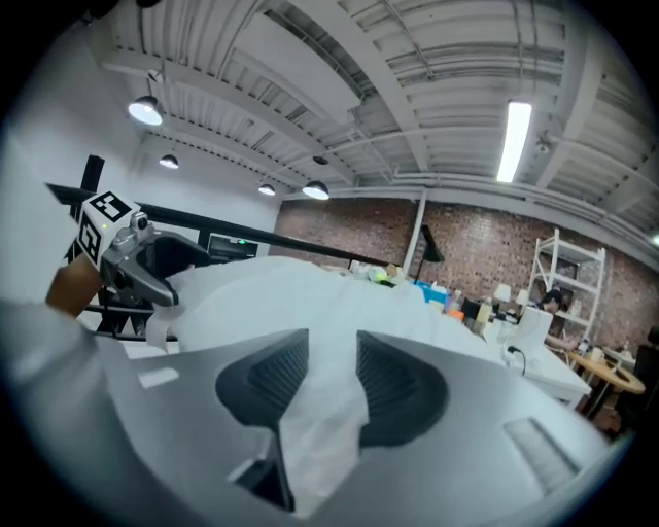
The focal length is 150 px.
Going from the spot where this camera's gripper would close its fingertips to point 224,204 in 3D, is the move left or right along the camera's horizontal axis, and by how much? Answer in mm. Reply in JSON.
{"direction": "left", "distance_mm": 3845}

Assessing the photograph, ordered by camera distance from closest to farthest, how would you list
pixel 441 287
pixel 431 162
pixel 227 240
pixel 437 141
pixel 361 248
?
pixel 441 287 → pixel 437 141 → pixel 431 162 → pixel 361 248 → pixel 227 240

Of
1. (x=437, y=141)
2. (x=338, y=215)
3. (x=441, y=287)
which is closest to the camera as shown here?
(x=441, y=287)

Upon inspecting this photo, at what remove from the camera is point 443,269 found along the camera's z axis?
2.355 metres

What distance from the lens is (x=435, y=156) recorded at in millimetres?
2118

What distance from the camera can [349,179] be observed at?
3690 mm

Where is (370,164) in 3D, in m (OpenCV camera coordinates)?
(0.868, -2.071, 3.136)

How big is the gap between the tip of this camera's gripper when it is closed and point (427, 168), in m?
3.070

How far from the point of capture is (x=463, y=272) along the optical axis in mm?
2116

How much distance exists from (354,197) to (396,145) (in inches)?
70.48

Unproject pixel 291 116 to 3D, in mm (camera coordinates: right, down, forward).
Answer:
(-695, -2447, 2128)

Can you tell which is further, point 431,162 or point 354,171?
point 354,171

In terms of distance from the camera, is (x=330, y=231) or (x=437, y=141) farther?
(x=330, y=231)

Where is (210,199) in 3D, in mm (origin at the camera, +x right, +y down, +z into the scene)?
(-4196, -1979, 4395)

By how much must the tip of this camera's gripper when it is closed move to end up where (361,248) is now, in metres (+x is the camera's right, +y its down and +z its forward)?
(0.713, -0.231, 3.450)

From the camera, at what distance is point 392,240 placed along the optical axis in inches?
121.45

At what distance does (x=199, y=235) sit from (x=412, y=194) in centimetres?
341.2

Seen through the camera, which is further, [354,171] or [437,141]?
[354,171]

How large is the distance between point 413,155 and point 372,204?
56.19 inches

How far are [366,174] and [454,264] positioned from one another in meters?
2.922

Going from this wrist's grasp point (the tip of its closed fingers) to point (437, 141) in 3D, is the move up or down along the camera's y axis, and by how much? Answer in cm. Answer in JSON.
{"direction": "up", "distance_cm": 181.2}

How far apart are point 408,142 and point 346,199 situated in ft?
7.943

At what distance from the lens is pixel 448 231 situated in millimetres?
2372

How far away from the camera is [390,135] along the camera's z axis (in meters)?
1.654

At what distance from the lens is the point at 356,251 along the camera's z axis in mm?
3638

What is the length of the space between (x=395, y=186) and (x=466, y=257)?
196.8cm

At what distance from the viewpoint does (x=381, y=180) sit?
3490 mm
